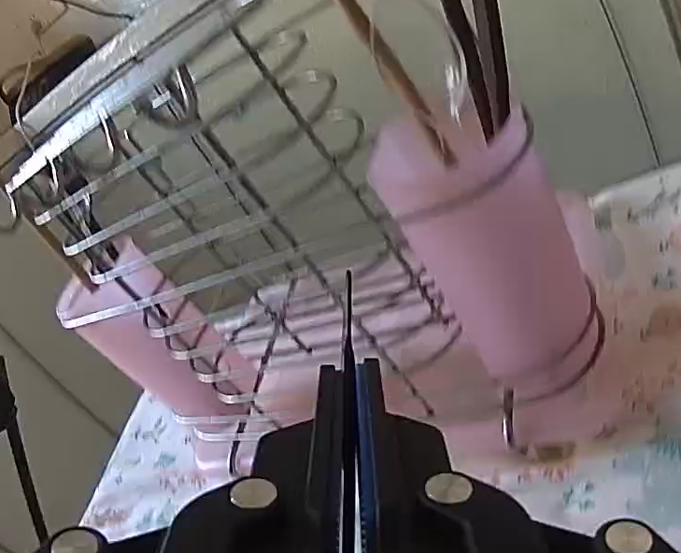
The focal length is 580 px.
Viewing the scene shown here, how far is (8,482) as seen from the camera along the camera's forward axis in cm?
85.3

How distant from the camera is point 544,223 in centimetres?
19.4

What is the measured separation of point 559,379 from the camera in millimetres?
238

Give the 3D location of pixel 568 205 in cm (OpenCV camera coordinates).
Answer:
(14.6, -4.5, 34.7)

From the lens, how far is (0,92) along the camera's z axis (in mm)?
1228

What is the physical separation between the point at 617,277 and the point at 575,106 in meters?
0.74

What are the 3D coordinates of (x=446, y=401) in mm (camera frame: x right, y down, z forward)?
(52, 62, 275)

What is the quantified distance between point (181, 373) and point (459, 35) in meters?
0.24

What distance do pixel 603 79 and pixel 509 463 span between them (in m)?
0.85

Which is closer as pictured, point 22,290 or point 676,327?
point 676,327

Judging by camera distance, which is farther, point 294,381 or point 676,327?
point 294,381

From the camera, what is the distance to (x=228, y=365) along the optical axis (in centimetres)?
35.0

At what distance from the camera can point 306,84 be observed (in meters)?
0.98

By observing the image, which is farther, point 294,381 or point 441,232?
point 294,381

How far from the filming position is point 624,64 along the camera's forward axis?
865 mm

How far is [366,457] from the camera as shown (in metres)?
0.10

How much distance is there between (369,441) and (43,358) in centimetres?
111.4

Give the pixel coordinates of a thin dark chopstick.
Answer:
(348, 498)
